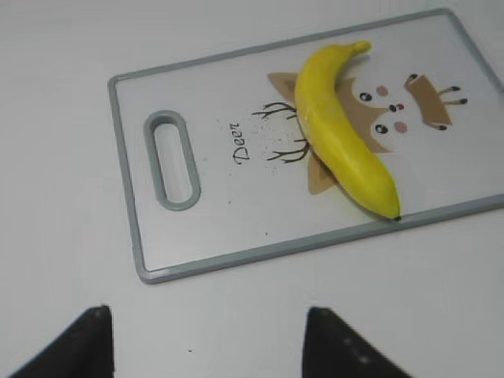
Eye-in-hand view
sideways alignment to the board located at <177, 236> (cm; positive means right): -2.2
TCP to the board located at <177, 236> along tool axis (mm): 270
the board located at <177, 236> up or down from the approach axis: down
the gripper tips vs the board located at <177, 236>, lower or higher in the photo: lower
